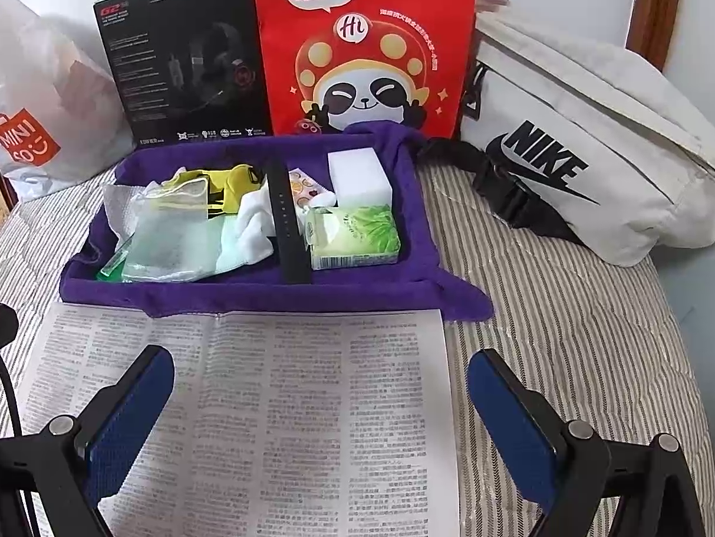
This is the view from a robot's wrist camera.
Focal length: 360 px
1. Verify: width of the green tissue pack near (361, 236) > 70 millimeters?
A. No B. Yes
A
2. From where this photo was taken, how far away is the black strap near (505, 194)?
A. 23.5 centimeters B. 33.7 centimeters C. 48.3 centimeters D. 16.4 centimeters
B
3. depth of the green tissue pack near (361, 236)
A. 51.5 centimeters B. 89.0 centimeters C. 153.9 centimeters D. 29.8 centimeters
D
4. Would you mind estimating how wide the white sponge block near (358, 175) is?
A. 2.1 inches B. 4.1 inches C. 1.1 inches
A
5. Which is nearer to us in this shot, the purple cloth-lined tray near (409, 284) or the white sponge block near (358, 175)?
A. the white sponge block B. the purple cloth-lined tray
B
